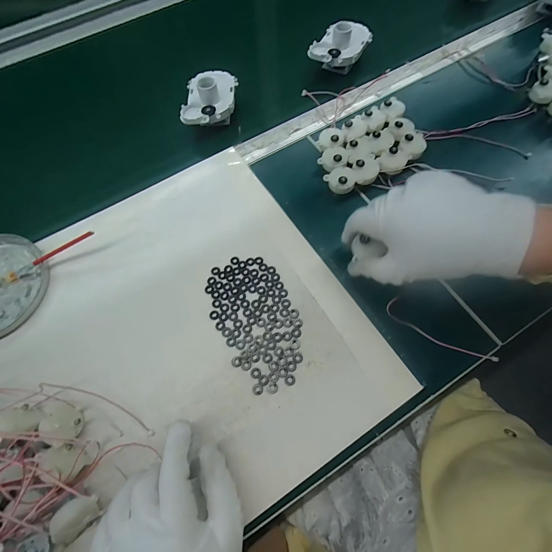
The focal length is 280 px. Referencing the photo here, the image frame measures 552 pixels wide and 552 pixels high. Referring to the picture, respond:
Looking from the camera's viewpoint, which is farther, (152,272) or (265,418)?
(152,272)

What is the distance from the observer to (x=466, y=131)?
386 millimetres

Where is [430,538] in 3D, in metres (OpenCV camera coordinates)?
(0.111, 0.189, 0.203)

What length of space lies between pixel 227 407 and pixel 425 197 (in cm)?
26.0

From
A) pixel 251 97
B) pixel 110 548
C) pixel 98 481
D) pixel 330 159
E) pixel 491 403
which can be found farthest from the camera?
pixel 251 97

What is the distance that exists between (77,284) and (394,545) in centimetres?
39.8

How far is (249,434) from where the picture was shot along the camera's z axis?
0.863 ft

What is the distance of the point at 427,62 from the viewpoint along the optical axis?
447 millimetres

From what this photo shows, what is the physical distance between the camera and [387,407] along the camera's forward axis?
26.9cm

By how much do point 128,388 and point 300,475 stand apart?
182mm

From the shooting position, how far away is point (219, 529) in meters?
0.211

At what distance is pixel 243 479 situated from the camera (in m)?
0.246

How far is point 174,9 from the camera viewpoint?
2.321 feet

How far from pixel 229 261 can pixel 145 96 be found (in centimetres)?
74.5

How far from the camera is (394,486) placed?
0.273 metres

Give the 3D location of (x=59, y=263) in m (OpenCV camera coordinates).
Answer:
(-0.262, -0.015, 0.341)

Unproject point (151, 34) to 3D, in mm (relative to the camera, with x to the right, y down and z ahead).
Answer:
(-319, -619, 724)

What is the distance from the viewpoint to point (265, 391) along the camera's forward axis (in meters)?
0.278

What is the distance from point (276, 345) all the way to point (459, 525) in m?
0.191

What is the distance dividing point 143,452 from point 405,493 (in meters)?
0.243

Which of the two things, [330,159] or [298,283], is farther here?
[330,159]

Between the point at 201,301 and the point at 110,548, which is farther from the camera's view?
the point at 201,301

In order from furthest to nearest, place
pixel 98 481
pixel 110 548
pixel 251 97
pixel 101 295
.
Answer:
pixel 251 97
pixel 101 295
pixel 98 481
pixel 110 548
